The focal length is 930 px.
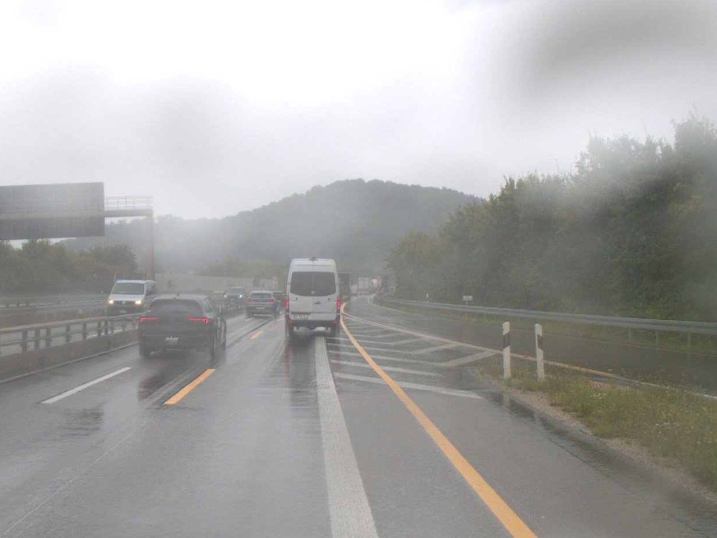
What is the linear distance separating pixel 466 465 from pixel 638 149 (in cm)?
3678

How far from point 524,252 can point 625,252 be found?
52.1 feet

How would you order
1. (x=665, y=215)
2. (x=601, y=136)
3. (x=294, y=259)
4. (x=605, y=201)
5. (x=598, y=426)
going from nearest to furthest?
(x=598, y=426)
(x=294, y=259)
(x=665, y=215)
(x=605, y=201)
(x=601, y=136)

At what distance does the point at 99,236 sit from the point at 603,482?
7238cm

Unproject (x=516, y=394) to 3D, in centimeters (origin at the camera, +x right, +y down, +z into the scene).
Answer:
(245, 185, 1450)

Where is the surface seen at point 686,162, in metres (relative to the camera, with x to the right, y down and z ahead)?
(12.12, -3.75, 35.04)

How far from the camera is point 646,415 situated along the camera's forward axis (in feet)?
36.1

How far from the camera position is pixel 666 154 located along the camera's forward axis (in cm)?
3580

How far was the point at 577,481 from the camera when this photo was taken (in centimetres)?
765

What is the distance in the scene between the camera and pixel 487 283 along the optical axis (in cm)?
6338

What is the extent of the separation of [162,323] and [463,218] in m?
49.8

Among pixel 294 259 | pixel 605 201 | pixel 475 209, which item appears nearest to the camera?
pixel 294 259

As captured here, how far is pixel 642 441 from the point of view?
33.1ft

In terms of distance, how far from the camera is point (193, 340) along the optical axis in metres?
20.5

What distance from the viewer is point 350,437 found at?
9975 mm

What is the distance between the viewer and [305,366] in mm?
32116

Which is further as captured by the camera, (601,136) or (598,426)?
(601,136)

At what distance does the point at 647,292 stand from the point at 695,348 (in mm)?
11173

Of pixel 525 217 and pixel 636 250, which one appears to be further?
pixel 525 217

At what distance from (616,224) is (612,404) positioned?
1294 inches

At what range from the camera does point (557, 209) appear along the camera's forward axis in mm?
46974

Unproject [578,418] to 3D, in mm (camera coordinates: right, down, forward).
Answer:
(2767, 1802, 11839)

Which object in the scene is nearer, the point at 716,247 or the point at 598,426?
the point at 598,426
